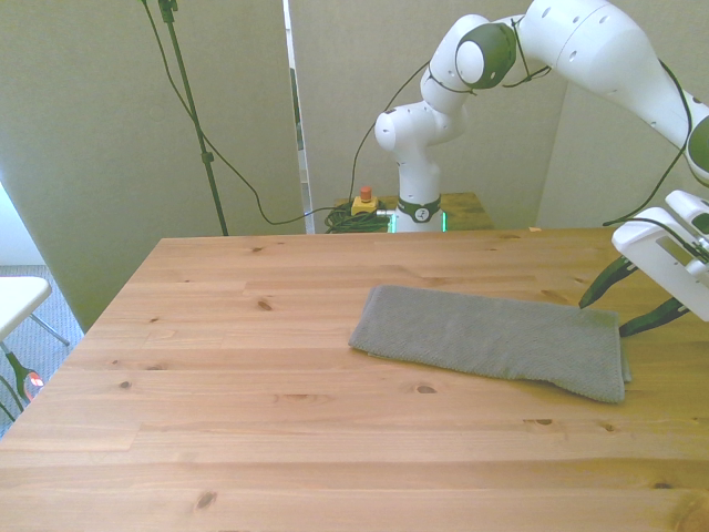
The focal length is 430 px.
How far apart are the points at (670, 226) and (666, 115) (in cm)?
22.6
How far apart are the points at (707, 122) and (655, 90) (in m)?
0.143
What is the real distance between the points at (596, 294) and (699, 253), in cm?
13.4
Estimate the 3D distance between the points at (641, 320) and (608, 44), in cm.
41.0
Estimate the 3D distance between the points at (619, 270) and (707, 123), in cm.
21.2
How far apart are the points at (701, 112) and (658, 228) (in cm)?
23.4
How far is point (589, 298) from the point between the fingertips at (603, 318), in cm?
5.2
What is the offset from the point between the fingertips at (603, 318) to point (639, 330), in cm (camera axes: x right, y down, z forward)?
4.7, 1.7, -1.4
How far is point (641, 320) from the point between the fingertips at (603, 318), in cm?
5.4
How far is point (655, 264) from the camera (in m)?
0.595
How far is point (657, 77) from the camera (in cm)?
65.5
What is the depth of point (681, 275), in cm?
59.5
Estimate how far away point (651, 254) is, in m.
0.589
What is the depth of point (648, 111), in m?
0.683
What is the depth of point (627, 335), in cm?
66.8
